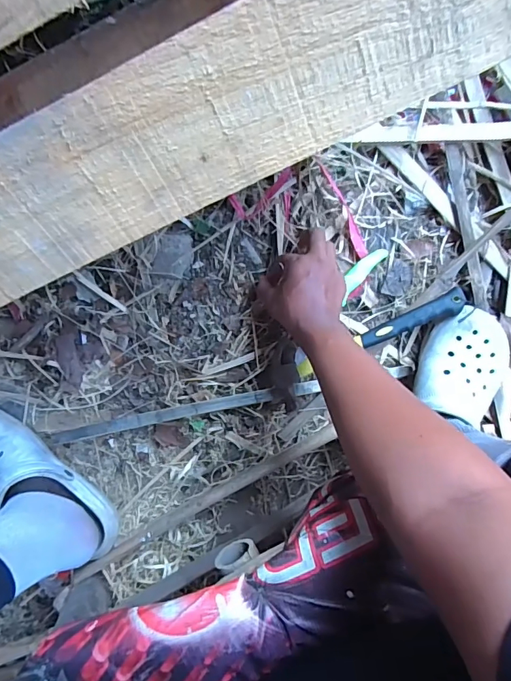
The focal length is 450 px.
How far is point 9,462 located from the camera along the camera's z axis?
1.914 feet

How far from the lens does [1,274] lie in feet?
1.004

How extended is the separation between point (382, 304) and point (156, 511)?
44.3cm

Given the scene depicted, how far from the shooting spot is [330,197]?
1.916ft

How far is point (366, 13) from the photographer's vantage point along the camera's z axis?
0.245 metres

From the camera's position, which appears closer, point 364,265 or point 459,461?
point 459,461

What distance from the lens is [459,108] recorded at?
1.806ft

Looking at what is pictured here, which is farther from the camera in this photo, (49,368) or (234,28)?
(49,368)

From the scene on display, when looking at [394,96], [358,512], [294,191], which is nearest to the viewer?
[394,96]

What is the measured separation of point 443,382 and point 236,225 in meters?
0.335

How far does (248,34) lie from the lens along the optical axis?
0.242m

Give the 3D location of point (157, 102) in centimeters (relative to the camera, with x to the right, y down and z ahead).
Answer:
(-5.6, -13.6, 25.6)

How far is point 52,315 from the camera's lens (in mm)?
598

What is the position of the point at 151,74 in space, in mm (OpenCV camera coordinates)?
(-57, -146, 246)

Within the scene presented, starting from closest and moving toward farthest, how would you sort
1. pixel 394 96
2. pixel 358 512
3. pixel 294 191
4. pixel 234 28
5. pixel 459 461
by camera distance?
1. pixel 234 28
2. pixel 394 96
3. pixel 459 461
4. pixel 358 512
5. pixel 294 191

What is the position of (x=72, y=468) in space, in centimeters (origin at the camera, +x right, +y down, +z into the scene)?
(-26.6, 18.7, 65.1)

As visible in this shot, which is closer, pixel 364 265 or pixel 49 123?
pixel 49 123

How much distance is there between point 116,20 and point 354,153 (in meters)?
0.319

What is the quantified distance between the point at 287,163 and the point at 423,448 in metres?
0.224

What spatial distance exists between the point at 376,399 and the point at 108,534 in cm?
44.5

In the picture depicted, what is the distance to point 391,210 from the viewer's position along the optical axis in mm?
598

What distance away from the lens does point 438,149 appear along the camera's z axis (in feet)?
1.872

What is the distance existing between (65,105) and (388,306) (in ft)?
1.565
